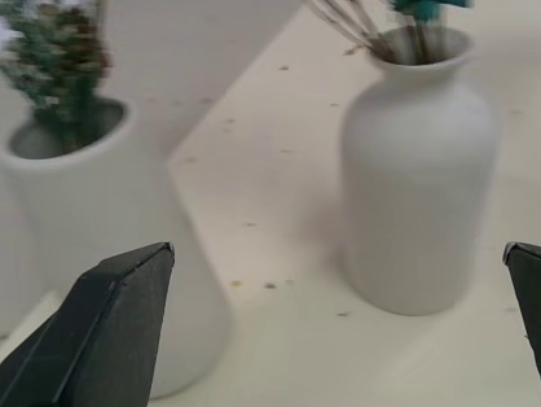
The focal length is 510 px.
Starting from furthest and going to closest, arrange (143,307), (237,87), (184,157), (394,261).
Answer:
1. (237,87)
2. (184,157)
3. (394,261)
4. (143,307)

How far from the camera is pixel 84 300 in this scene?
73 mm

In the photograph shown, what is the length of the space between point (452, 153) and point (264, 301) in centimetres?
13.8

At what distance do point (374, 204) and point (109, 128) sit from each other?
118 millimetres

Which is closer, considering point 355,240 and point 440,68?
point 440,68

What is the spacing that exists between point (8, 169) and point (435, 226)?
17.7cm

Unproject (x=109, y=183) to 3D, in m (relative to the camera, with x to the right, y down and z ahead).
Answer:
(-0.059, -0.007, 0.189)

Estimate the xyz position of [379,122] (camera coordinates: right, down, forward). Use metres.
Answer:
(0.047, -0.034, 0.217)

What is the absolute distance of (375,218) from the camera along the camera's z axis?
0.773 ft

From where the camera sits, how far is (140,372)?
82 millimetres

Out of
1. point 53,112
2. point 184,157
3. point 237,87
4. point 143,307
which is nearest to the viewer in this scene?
point 143,307

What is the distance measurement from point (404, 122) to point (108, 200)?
0.12 metres

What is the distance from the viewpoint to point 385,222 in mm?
234

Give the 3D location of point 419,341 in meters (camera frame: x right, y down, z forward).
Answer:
(0.077, 0.071, 0.256)

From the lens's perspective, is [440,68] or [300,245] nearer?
[440,68]

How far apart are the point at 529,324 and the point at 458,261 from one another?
16.6cm

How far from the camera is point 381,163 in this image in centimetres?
21.9

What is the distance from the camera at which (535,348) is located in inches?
3.51

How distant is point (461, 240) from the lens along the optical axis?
0.24 meters

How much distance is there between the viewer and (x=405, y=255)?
24.3 centimetres

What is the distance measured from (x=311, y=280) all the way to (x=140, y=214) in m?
0.13

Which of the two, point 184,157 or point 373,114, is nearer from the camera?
point 373,114

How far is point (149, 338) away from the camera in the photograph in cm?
8.7
